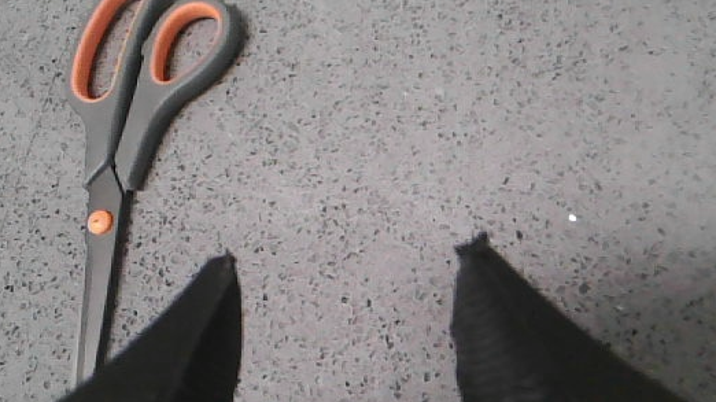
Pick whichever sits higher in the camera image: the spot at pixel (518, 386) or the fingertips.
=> In the camera image, the fingertips appear higher than the spot at pixel (518, 386).
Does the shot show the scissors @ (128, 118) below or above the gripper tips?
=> In the shot, the scissors @ (128, 118) is above the gripper tips.
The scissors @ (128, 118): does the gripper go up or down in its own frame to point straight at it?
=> Shift down.
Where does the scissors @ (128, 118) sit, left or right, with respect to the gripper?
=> For the scissors @ (128, 118), it's left.
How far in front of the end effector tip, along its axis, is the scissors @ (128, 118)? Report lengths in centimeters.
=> It's 17.5 cm.
